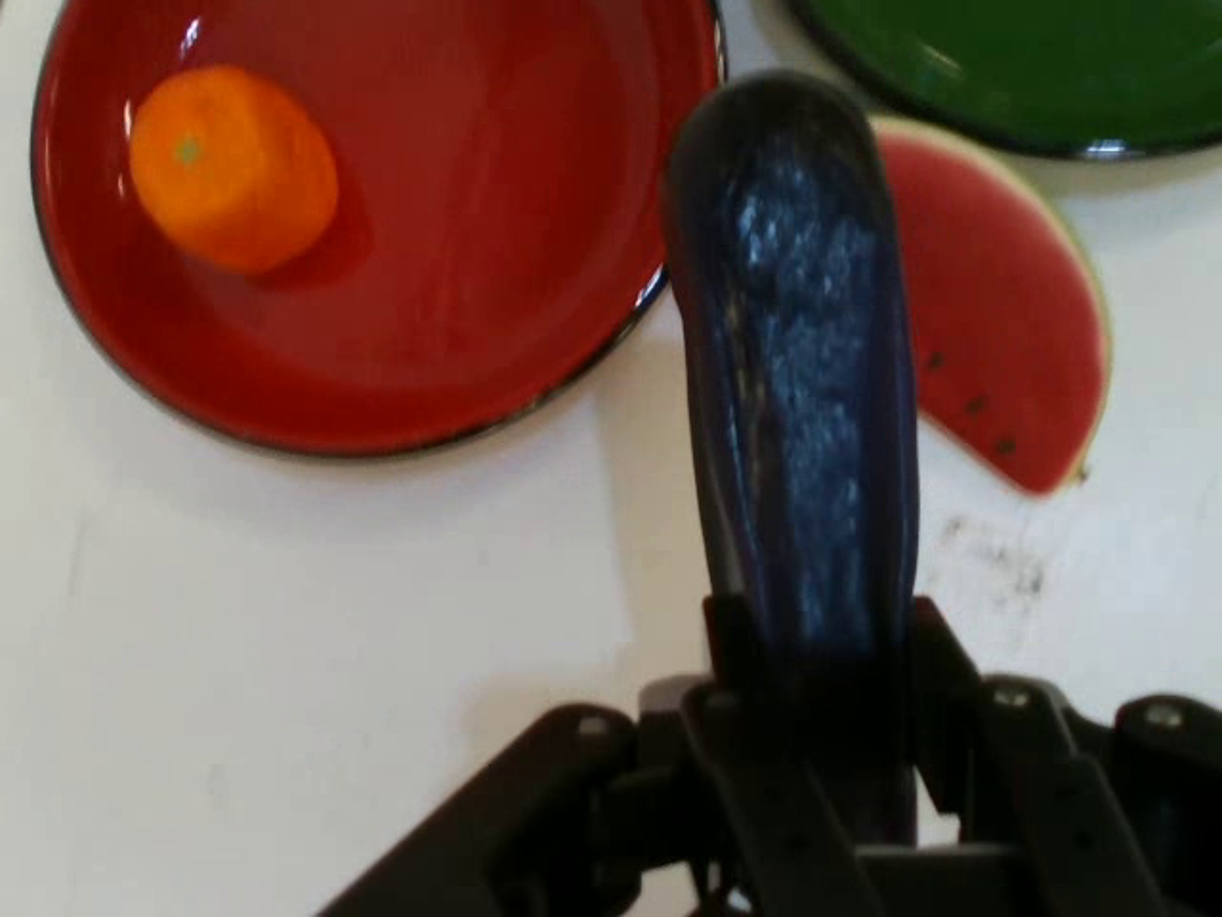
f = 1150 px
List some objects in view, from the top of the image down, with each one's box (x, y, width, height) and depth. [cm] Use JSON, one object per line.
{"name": "red plate", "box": [32, 0, 688, 455], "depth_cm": 41.3}
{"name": "green plate", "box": [790, 0, 432, 159], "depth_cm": 38.0}
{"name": "watermelon slice", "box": [873, 118, 238, 377], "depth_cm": 34.4}

